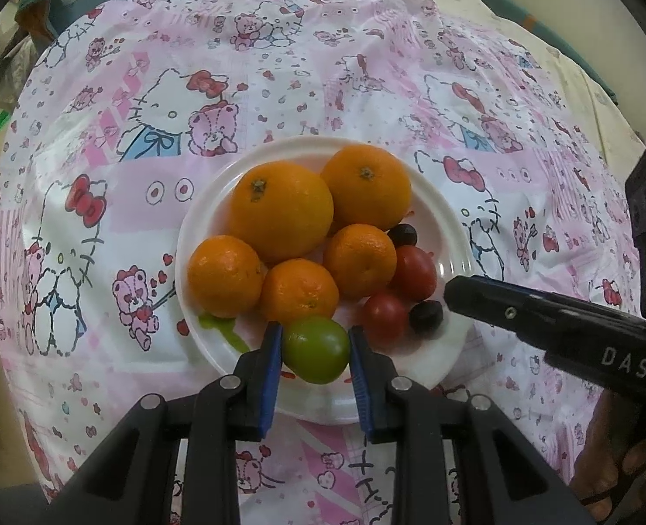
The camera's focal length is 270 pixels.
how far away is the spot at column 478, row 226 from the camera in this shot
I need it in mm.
201
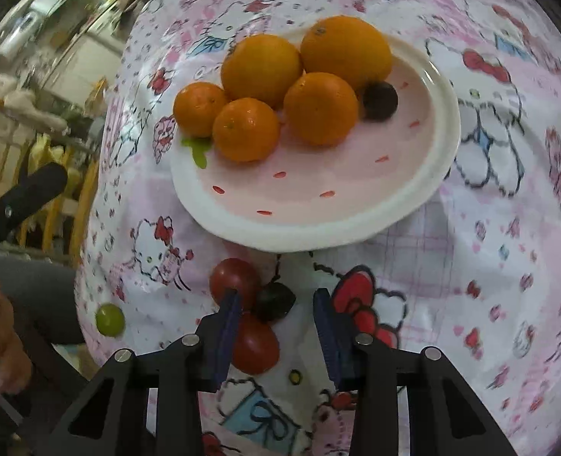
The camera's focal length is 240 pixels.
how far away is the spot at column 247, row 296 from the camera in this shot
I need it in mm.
126
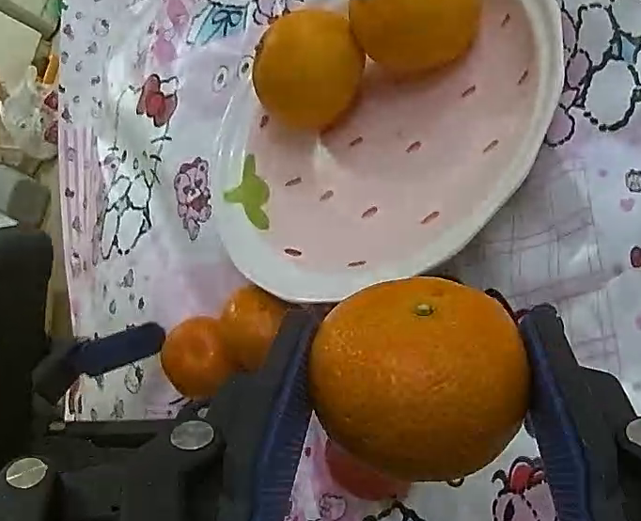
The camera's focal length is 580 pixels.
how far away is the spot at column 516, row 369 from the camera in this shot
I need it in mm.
101
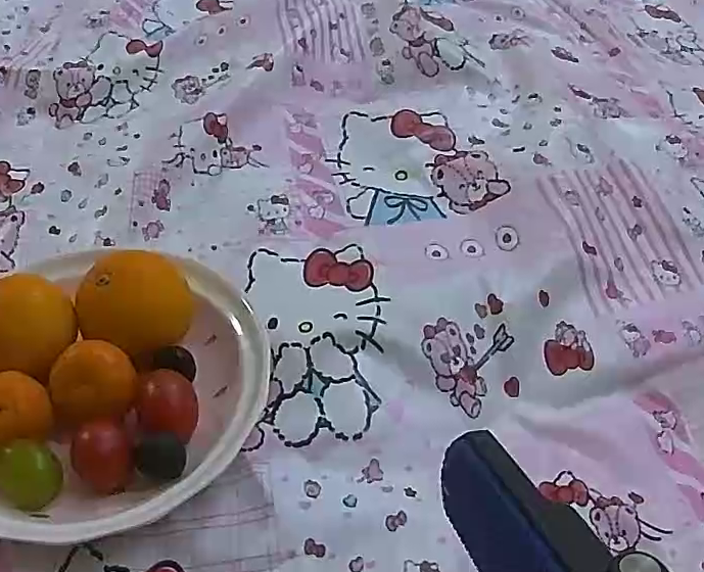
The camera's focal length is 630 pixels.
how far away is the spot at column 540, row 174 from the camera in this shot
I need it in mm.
389
